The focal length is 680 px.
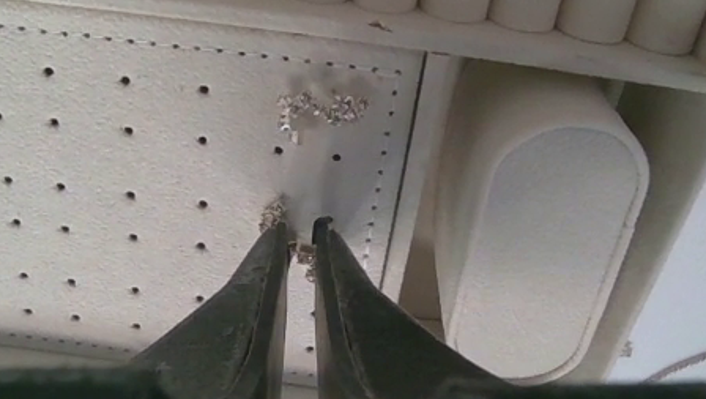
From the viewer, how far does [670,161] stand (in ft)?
0.44

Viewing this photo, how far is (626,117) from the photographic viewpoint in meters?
0.14

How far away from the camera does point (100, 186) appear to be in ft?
0.49

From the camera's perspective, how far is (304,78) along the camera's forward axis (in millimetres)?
133

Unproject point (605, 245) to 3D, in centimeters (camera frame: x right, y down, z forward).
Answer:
(5.0, 0.9, 14.0)

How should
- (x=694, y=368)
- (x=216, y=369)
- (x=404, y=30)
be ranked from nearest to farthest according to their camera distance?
(x=216, y=369) → (x=404, y=30) → (x=694, y=368)

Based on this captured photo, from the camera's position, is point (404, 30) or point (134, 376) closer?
point (134, 376)

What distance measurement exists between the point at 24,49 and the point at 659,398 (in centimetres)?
13.3

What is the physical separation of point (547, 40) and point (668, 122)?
2.9 centimetres

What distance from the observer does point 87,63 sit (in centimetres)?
13.3

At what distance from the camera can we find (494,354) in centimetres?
15.9

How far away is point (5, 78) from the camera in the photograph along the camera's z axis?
0.14 meters

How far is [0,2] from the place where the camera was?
126 millimetres

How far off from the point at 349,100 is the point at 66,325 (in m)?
0.10

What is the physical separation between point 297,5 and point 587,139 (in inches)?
2.34

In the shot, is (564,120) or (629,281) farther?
(629,281)

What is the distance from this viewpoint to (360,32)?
12.5 centimetres

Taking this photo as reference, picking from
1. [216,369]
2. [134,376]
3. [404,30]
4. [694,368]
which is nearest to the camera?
[134,376]

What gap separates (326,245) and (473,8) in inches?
2.09

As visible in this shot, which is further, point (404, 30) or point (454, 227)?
point (454, 227)

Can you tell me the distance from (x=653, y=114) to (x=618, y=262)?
1.20 inches

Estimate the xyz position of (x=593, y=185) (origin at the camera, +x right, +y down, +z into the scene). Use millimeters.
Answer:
(45, -3, 132)

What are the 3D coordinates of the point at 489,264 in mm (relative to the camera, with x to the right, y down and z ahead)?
(28, 13, 144)
